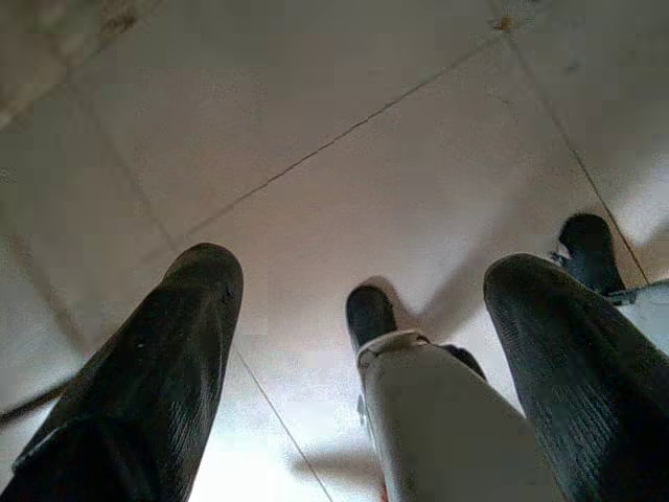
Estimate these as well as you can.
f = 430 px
The depth of the spot at pixel (109, 278) is 70.1 centimetres.
The depth of the spot at pixel (318, 235) is 64.6 centimetres.
The depth of the spot at pixel (569, 380) is 7.0 centimetres.
The depth of the spot at pixel (420, 128) is 61.0 centimetres.
The depth of the spot at pixel (269, 377) is 68.5 centimetres.
The depth of the spot at pixel (518, 280) is 9.0 centimetres.
